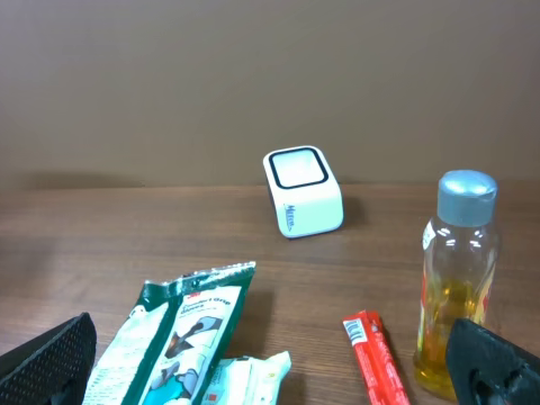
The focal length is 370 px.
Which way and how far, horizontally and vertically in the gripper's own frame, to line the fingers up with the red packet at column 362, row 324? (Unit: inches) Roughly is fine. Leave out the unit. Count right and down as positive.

3, 6

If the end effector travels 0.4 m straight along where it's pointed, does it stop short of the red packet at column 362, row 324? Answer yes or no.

no

